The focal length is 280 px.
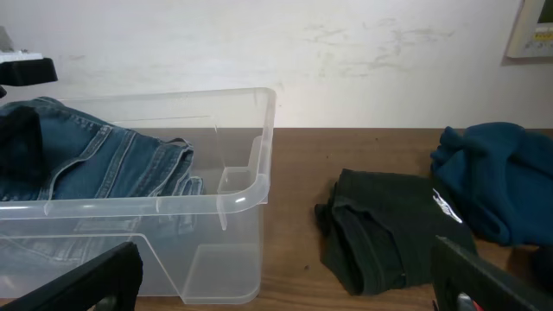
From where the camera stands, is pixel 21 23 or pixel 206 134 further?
pixel 21 23

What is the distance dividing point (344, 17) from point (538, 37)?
339 millimetres

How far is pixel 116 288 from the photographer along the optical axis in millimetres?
79

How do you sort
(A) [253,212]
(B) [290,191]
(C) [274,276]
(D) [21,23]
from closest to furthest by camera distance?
1. (A) [253,212]
2. (C) [274,276]
3. (B) [290,191]
4. (D) [21,23]

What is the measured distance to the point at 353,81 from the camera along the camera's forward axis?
573mm

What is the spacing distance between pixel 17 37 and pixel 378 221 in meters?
0.82

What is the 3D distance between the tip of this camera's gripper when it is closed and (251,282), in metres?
0.18

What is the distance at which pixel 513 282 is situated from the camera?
2.48 inches

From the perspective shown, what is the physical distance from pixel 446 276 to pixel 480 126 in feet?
1.31

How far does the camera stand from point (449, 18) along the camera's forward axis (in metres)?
0.50

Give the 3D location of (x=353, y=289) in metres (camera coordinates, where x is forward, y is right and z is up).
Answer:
(0.267, 0.076, -0.130)

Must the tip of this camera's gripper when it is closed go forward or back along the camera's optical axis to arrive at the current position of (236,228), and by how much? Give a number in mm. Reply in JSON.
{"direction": "forward", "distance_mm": 113}

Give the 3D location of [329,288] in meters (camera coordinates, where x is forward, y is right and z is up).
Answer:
(0.276, 0.055, -0.132)

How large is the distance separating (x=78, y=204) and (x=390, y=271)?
0.27 meters

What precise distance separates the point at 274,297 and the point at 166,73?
523 mm

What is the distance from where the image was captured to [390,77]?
22.03 inches

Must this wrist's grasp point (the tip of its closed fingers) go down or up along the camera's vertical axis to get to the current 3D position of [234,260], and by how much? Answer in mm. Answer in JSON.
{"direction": "down", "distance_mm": 53}

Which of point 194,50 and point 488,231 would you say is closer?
point 488,231

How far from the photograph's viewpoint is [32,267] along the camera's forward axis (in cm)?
24.7

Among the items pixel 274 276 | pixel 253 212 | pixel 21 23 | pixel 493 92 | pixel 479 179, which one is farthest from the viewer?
pixel 21 23

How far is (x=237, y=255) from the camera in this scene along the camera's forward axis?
23.0cm

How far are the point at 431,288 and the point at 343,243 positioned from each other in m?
0.22

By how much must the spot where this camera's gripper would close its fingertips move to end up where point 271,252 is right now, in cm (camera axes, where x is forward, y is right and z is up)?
(22.4, -0.2, -7.7)

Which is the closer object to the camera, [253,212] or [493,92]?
[253,212]

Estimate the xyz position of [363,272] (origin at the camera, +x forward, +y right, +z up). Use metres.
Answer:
(0.260, 0.083, -0.110)

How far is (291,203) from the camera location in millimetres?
398

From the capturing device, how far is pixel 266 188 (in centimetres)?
20.7
